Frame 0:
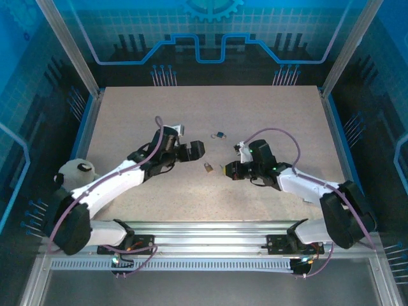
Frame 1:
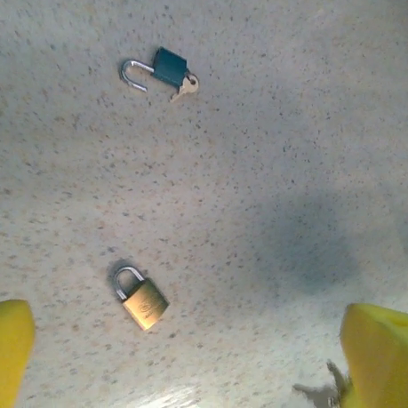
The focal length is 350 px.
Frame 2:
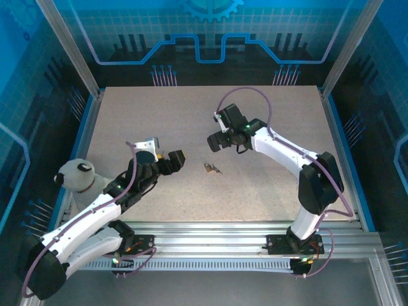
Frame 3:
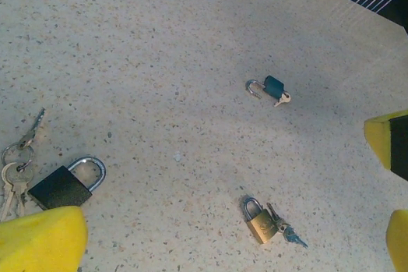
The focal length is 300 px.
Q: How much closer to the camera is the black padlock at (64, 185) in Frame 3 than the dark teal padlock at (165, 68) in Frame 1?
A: 2.0 inches
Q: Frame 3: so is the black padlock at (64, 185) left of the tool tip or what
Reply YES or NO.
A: YES
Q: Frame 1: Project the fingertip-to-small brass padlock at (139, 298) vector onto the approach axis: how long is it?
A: 3.9 inches
